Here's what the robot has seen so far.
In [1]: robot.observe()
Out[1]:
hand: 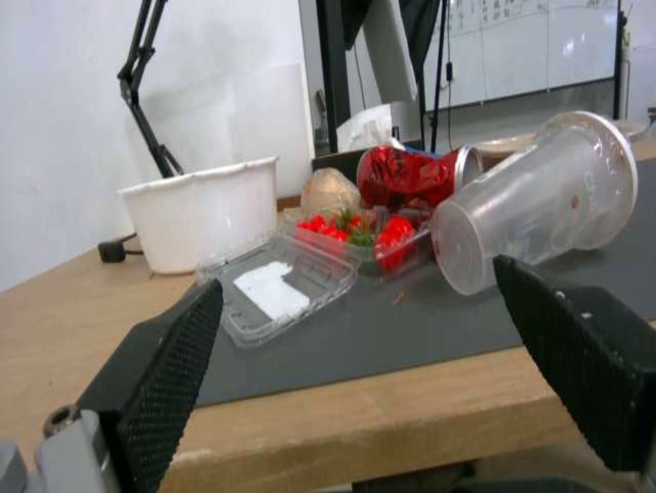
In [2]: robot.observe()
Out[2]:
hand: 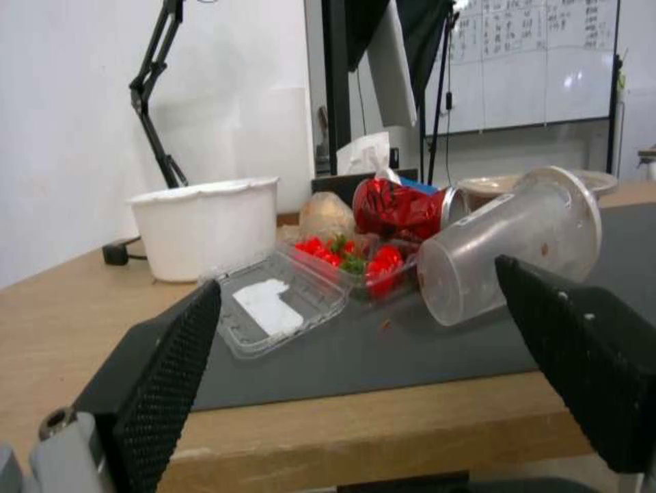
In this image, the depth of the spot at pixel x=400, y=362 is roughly 23.7 centimetres.
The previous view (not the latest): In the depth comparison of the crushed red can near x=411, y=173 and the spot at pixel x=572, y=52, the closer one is the crushed red can near x=411, y=173.
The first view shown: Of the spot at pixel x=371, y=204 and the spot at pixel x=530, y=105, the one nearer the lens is the spot at pixel x=371, y=204.
